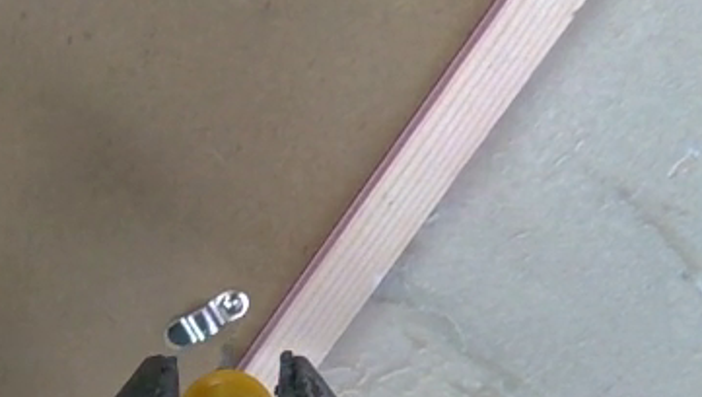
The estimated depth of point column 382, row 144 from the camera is 21 centimeters.
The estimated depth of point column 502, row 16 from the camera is 20 centimeters.
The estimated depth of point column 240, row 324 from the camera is 22 centimeters.
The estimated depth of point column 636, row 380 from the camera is 24 centimeters.
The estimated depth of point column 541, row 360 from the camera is 24 centimeters.
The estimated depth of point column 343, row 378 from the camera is 24 centimeters.
